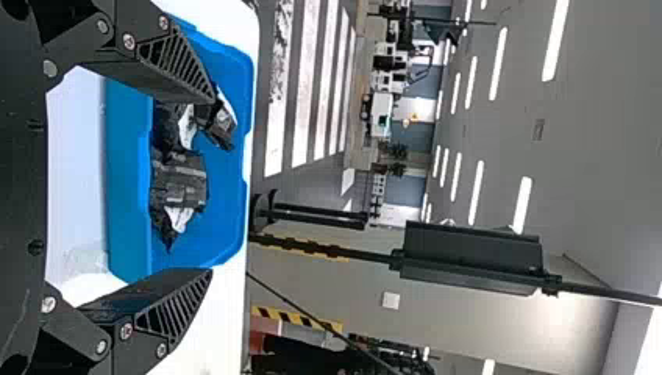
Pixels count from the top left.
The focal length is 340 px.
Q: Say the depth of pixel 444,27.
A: 650.4 centimetres
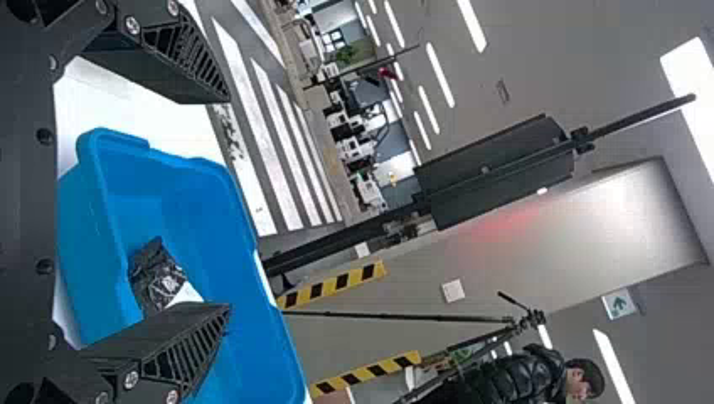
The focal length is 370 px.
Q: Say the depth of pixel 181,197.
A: 46.6 centimetres
